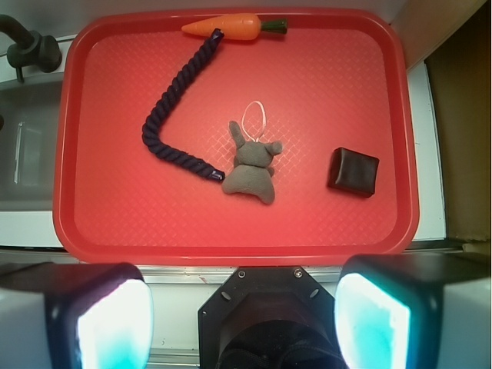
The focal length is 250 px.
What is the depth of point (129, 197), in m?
0.297
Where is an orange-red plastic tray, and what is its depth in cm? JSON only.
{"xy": [400, 115], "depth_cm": 29.3}
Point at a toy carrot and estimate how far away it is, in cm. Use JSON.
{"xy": [224, 26], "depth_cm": 29.8}
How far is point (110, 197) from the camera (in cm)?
29.7
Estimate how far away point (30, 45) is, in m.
0.288
